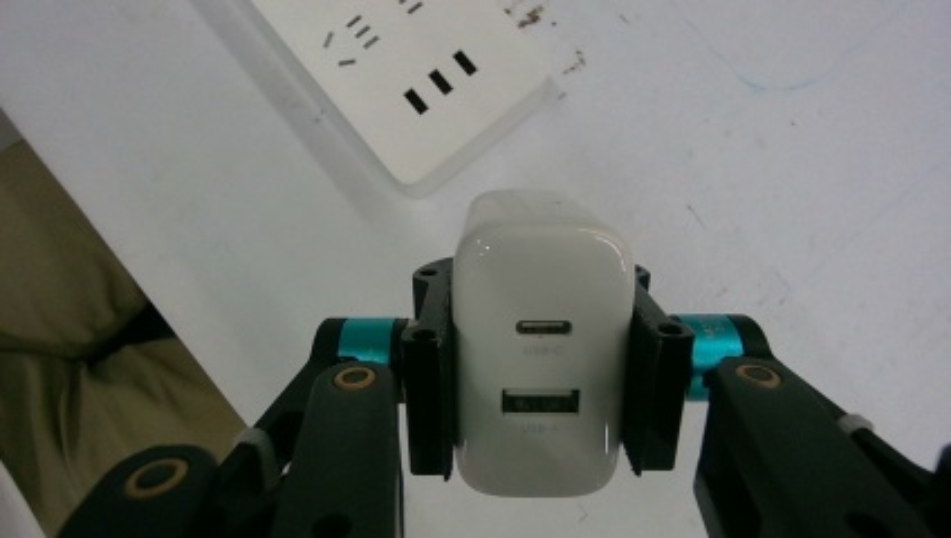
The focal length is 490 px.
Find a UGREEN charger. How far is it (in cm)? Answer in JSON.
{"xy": [543, 270], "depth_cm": 8.1}
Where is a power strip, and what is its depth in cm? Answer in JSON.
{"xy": [427, 70], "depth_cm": 21.6}
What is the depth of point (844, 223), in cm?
24.2
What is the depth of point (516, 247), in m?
0.080
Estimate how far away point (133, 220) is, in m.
0.242
